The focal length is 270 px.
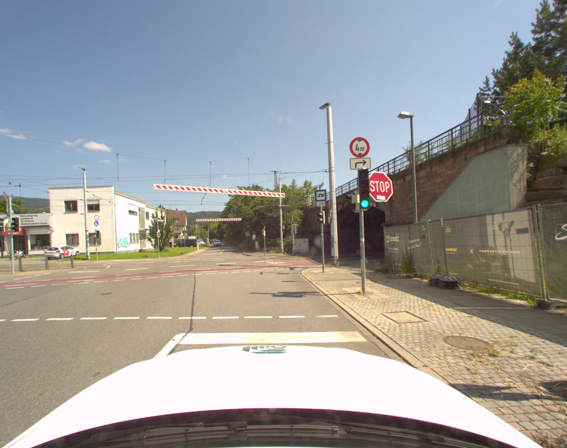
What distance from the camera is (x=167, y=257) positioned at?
3016 centimetres

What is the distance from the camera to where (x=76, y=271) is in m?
15.2

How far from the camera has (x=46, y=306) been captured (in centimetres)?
637

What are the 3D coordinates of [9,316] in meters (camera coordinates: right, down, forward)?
(-6.14, 2.02, 5.46)

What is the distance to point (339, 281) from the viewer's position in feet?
34.0

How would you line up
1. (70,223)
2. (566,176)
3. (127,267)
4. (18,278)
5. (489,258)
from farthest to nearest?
(70,223), (127,267), (18,278), (566,176), (489,258)

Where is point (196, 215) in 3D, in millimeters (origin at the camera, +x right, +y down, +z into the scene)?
(-10327, -910, 31289)

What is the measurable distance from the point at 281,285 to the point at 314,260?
40.1 ft

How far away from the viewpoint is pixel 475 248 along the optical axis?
7.41 meters

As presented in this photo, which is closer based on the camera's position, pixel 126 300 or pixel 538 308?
pixel 538 308

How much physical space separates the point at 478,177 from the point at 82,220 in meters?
39.7

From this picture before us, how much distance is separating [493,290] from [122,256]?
107 ft

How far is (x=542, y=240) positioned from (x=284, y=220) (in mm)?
31092

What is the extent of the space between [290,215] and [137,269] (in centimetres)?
2182

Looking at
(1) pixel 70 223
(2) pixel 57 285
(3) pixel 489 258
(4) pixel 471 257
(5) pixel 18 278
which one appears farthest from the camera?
(1) pixel 70 223

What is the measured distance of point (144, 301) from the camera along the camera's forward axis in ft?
23.0

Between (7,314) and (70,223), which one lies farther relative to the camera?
(70,223)

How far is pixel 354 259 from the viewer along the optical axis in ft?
74.9

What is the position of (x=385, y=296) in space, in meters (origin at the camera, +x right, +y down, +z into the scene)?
(2.62, 1.89, 7.25)

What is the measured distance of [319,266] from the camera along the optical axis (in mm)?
17426

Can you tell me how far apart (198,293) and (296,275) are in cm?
601

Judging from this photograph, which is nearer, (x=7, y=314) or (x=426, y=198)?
(x=7, y=314)

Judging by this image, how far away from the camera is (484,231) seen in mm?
7063
